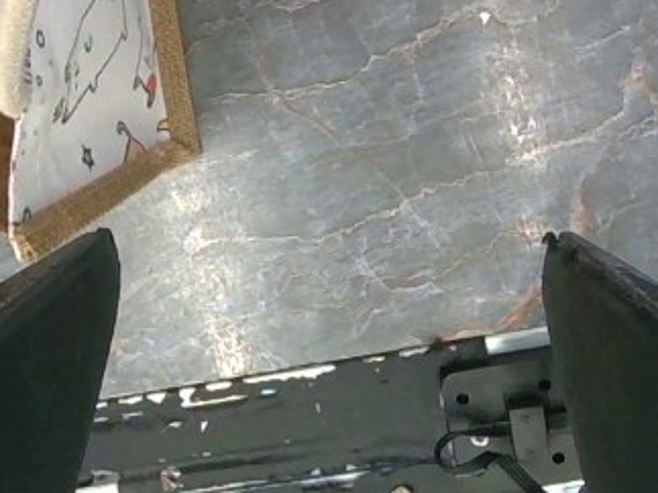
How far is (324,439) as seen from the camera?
42.3 cm

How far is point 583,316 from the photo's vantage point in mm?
129

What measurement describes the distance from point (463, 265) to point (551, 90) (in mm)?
93

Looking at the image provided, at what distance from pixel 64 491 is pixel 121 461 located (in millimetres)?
333

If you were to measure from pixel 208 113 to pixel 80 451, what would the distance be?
26.3 centimetres

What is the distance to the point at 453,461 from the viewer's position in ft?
1.357

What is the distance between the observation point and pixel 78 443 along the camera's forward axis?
13.2cm

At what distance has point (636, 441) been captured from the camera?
10.9 cm

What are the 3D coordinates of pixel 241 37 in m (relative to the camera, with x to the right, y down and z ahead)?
(-0.041, -0.098, 0.365)

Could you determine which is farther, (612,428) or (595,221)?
(595,221)

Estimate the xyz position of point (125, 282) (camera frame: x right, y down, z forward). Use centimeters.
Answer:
(-10.4, 1.8, 41.0)

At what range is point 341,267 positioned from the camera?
1.295 feet

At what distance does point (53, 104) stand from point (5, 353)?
0.520 feet

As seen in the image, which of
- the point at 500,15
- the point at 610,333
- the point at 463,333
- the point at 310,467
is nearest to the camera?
the point at 610,333

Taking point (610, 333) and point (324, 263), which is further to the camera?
point (324, 263)

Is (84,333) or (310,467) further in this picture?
(310,467)

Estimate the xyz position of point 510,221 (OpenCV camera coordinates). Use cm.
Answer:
(8.6, -1.3, 37.9)

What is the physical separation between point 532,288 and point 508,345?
3.2cm

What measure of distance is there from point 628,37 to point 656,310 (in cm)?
27.8

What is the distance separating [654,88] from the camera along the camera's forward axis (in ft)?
1.158

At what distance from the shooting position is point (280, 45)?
36.5cm

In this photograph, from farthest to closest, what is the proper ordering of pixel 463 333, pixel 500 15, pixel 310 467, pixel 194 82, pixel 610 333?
pixel 310 467 > pixel 463 333 > pixel 194 82 > pixel 500 15 > pixel 610 333

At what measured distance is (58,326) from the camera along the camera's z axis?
0.120m
